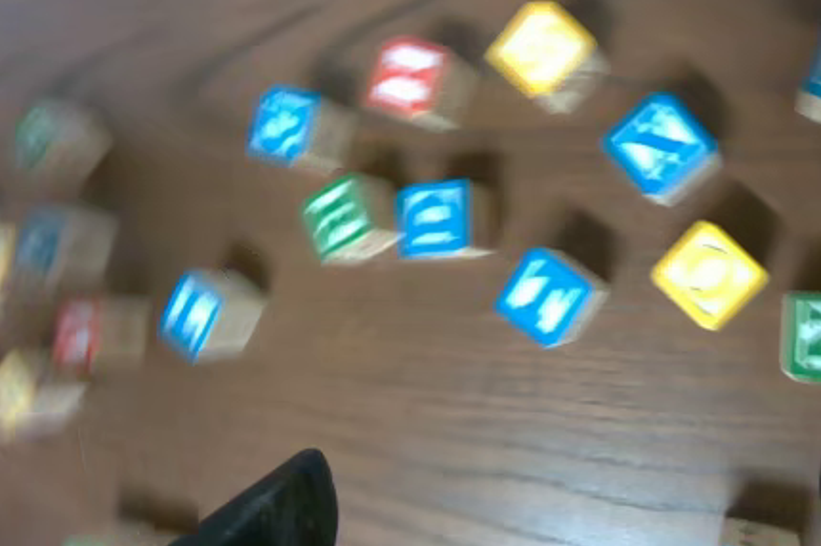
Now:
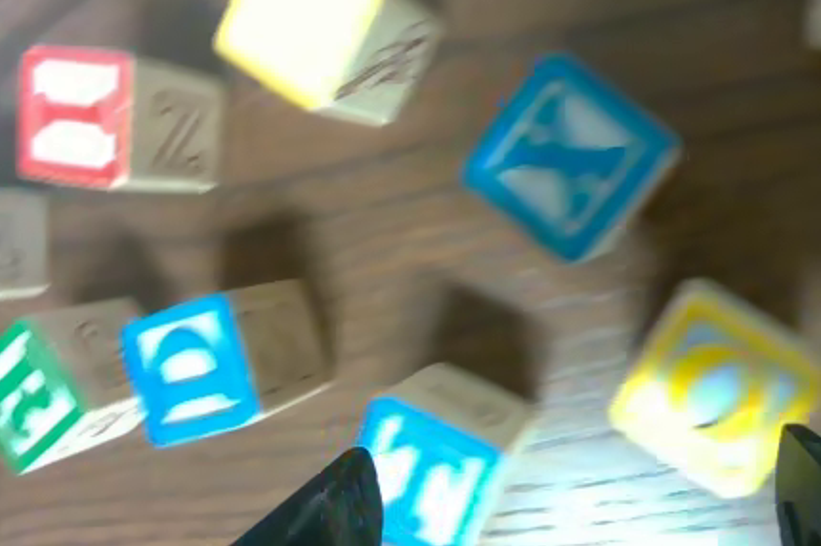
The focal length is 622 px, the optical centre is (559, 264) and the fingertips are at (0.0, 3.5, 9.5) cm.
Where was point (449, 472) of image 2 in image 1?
[562, 293]
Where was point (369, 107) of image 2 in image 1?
[555, 102]
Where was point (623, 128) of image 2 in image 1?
[692, 134]
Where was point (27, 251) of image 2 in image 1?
[341, 143]
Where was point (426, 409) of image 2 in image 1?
[560, 259]
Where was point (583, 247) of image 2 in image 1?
[655, 187]
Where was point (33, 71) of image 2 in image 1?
[390, 47]
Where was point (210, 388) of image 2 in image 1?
[444, 228]
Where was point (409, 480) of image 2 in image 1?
[539, 293]
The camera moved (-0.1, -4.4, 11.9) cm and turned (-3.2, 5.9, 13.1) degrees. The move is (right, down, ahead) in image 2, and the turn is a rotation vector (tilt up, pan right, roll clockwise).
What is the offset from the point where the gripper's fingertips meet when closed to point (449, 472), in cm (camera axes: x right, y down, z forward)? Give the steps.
Same point in image 1: (562, 293)
Lens distortion: small
Without the rotation = (562, 293) rotated by (3.2, -5.9, -13.1) degrees = (501, 264)
Disparity in y = 264 − 472 = -208 px
Pixels from centre = 264 − 264 = 0 px
Depth = (focal length × move down − pixels from centre × move ahead) / disparity = (622 × (-4.4) − 0 × 11.9) / (-208) = (-2736.8 − 0) / (-208) = -2736.8 / (-208) = 13.2 cm
Right of the camera = (x − centre x) × depth / focal length = (449 − 559) × 13.2 / 622 = -2.3 cm
Down from the camera = (y − centre y) × depth / focal length = (472 − 264) × 13.2 / 622 = 4.4 cm
Offset = (right, down, depth) − fingertips = (-2.3, 4.4, 13.2) − (0.0, 3.5, 9.5) = (-2.3, 0.9, 3.7) cm
Is that point where the fingertips would close? no
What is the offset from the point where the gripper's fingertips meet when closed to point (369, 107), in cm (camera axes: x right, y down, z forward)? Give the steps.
Same point in image 1: (555, 102)
Lens distortion: small
Without the rotation = (555, 102) rotated by (3.2, -5.9, -13.1) degrees = (449, 76)
Disparity in x = 449 − 369 = 80 px
Pixels from centre = 449 − 559 = -110 px
Depth = (focal length × move right − pixels from centre × move ahead) / disparity = (622 × (-0.1) − (-110) × 11.9) / 80 = (-62.2 − (-1309)) / 80 = 1246.8 / 80 = 15.6 cm
Right of the camera = (x − centre x) × depth / focal length = (369 − 559) × 15.6 / 622 = -4.8 cm
Down from the camera = (y − centre y) × depth / focal length = (107 − 264) × 15.6 / 622 = -3.9 cm
Offset = (right, down, depth) − fingertips = (-4.8, -3.9, 15.6) − (0.0, 3.5, 9.5) = (-4.8, -7.4, 6.1) cm
Is that point where the fingertips would close? no
